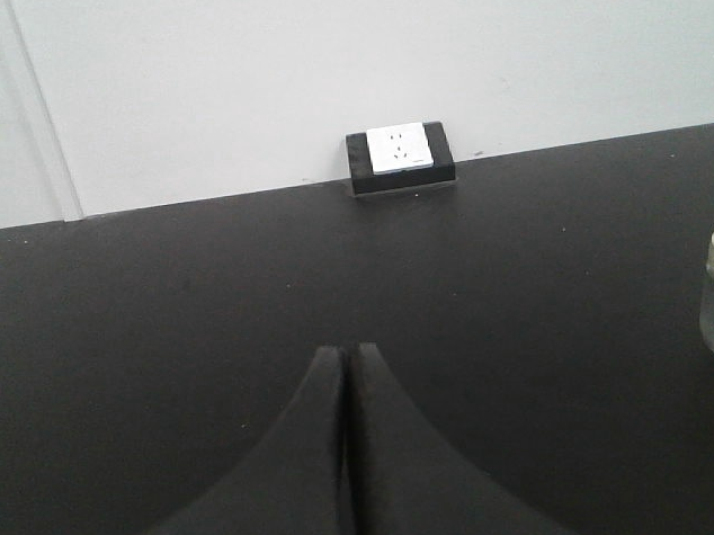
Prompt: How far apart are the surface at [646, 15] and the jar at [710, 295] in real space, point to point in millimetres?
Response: 584 millimeters

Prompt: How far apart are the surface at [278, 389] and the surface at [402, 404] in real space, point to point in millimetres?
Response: 338 millimeters

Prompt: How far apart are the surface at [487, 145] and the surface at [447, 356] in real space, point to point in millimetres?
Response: 529 millimeters

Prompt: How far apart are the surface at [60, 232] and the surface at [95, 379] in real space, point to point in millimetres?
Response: 433 millimeters

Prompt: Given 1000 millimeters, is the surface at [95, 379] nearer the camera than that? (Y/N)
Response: Y

